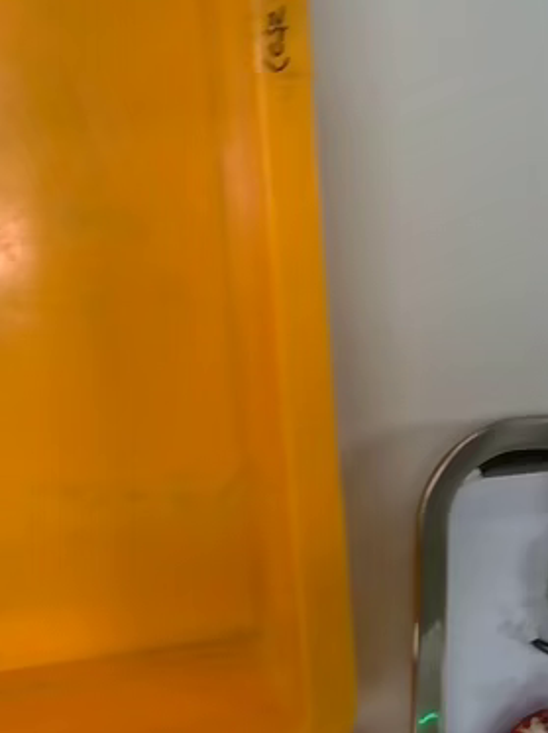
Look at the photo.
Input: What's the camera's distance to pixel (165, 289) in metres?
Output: 0.283 metres
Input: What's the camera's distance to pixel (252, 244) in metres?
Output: 0.250 metres
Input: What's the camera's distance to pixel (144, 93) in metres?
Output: 0.276 metres
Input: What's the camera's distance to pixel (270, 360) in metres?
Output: 0.237 metres
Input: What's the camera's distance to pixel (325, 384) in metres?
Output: 0.229 metres
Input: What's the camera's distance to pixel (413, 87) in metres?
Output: 0.295 metres
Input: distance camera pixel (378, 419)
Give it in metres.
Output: 0.304 metres
